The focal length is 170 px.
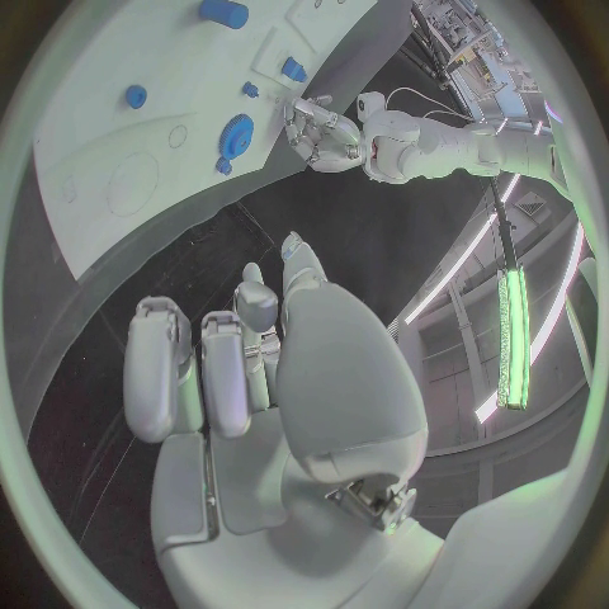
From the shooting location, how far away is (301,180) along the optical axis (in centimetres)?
80.4

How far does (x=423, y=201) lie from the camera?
740 mm

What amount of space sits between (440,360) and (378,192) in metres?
2.482

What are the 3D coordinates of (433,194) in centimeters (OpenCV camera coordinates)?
(75.7, -48.7, 70.5)

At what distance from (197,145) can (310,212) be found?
0.801 metres

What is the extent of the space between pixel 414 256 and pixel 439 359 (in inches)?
81.44

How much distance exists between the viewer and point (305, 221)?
3.037 ft

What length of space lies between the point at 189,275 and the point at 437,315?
3328 millimetres

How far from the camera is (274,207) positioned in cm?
89.6

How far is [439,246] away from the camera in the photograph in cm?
85.4

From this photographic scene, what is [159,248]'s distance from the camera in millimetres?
223

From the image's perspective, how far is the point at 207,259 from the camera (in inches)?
28.99

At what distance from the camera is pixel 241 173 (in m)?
0.306

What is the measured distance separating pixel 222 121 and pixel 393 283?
118.0cm

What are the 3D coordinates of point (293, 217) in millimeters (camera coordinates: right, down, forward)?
(-26, -388, 921)

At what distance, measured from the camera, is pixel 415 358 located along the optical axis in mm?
2077

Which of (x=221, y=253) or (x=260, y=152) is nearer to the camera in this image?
(x=260, y=152)

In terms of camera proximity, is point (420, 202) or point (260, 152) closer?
point (260, 152)

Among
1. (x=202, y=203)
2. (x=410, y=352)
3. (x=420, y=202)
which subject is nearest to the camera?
(x=202, y=203)

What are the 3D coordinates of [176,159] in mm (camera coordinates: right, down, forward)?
(-144, -137, 145)

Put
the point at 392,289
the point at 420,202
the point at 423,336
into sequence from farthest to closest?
the point at 423,336 → the point at 392,289 → the point at 420,202

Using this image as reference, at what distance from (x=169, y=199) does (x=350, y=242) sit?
939mm
